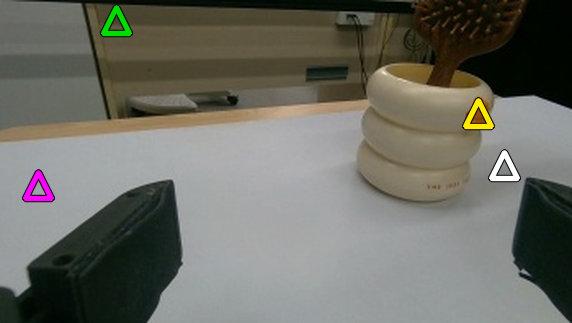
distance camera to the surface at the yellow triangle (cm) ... 25.1
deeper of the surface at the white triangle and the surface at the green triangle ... surface at the green triangle
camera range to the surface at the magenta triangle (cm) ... 30.1
